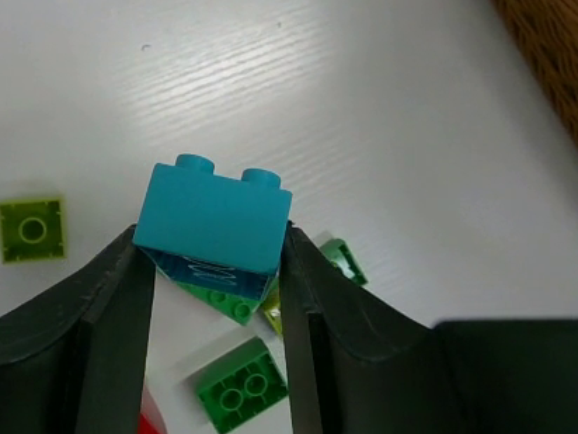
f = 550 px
Input: Grasp planning: width of the green brick at pixel (243, 384)?
A: 45 mm B: 64 mm
Output: A: 45 mm
Input: I'd like the distance from the camera to the green brick at pixel (243, 384).
A: 309 mm B: 202 mm
Output: A: 309 mm
